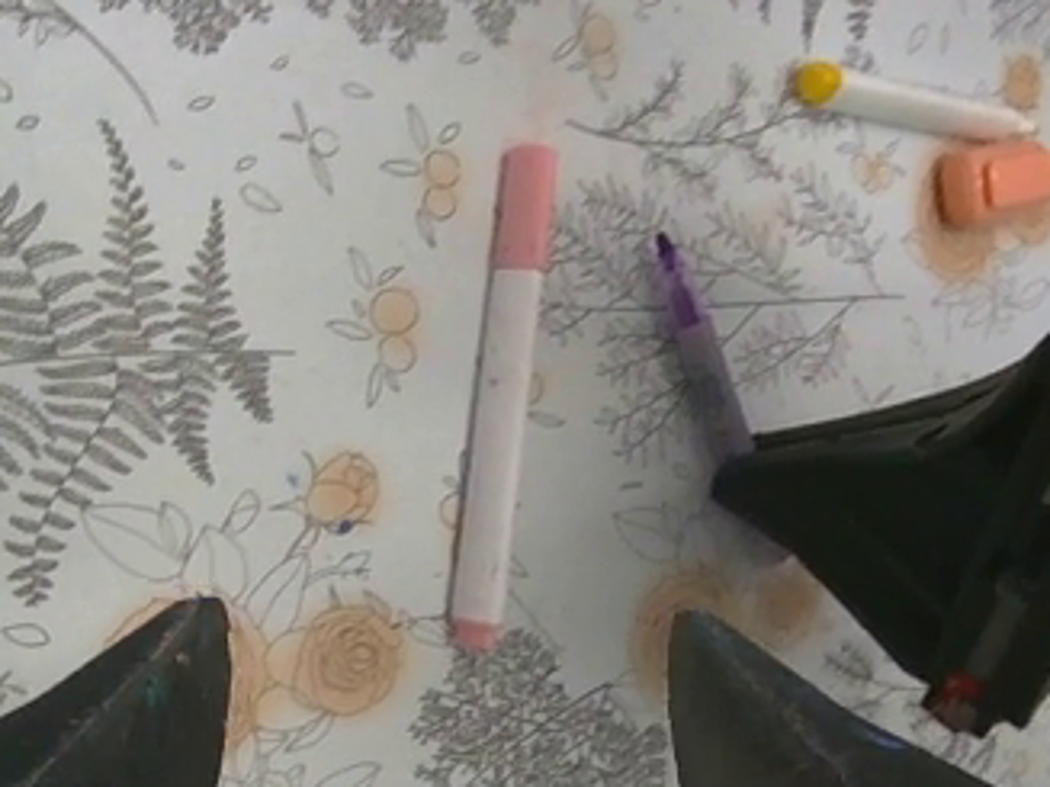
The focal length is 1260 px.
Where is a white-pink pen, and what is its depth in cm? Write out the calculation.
Location: (528, 162)
Opposite edges: (471, 648), (533, 147)
Size in the image = √((533 - 471)² + (648 - 147)²) = 505 px
Actual size ≈ 12.2 cm
Distance from the camera = focal length × actual size / size in the image = 1260 × 12.2 / 505 = 30.4 cm
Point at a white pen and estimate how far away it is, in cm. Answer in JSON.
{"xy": [826, 88], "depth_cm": 35.6}
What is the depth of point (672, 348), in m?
0.344
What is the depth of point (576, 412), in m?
0.328
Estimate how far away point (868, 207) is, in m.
0.383
